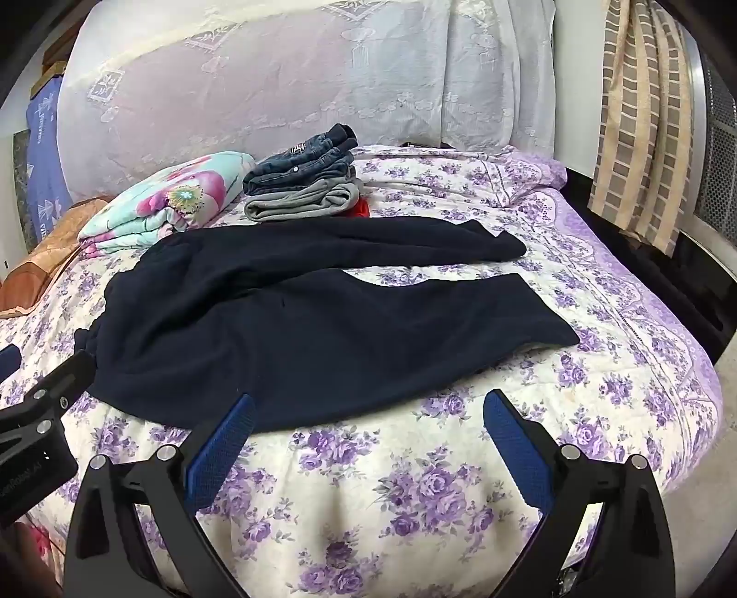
The spot at pixel (494, 110) lies at roughly 0.653 metres from the camera.
Seen from the camera, the spot at pixel (330, 197) lies at a depth of 0.509 metres.
Of the spot at pixel (292, 402) and the spot at pixel (484, 175), the one sitting further away is the spot at pixel (484, 175).
Along the camera's viewing axis, the spot at pixel (445, 303) is 0.351 metres out.
Between the spot at pixel (224, 188) and the spot at pixel (392, 554), the nearer to the camera turns out to be the spot at pixel (392, 554).
